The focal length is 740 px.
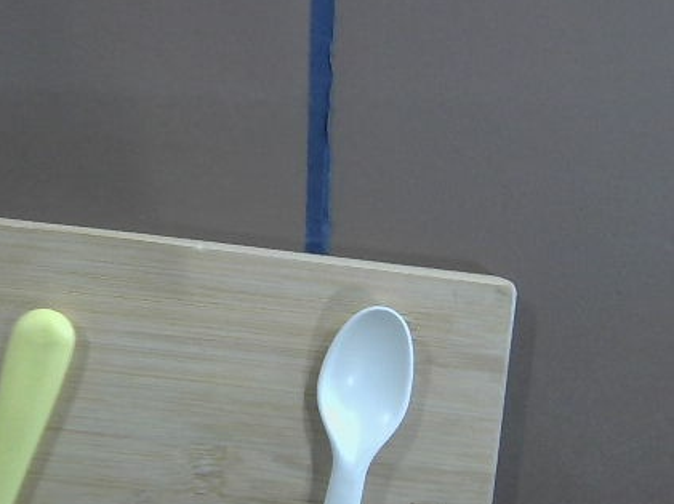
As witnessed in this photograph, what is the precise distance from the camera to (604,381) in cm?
26.3

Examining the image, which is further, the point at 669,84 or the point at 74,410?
the point at 669,84

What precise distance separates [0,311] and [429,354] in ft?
0.439

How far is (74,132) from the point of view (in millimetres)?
236

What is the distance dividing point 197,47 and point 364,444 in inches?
5.36

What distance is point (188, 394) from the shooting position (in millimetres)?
228

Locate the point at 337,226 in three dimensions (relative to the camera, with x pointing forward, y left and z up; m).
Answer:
(0.247, 0.000, 0.009)

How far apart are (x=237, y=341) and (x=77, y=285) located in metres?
0.053

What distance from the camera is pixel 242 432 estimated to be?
23.0 cm

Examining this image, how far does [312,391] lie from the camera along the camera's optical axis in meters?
0.232

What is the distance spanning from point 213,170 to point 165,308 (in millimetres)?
48

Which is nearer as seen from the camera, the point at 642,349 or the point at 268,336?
the point at 268,336

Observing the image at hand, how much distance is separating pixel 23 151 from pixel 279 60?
0.090 metres

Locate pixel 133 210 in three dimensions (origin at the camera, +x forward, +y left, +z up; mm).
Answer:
(237, 66, 13)

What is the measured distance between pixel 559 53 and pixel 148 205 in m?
0.149

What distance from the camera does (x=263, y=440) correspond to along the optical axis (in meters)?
0.231

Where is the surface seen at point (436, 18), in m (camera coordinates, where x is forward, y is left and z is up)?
(0.253, -0.034, 0.079)

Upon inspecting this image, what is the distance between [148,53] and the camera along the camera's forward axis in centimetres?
23.7

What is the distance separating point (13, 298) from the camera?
22.3 centimetres

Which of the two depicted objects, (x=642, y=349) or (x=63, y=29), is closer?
(x=63, y=29)

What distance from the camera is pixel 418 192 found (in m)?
0.254
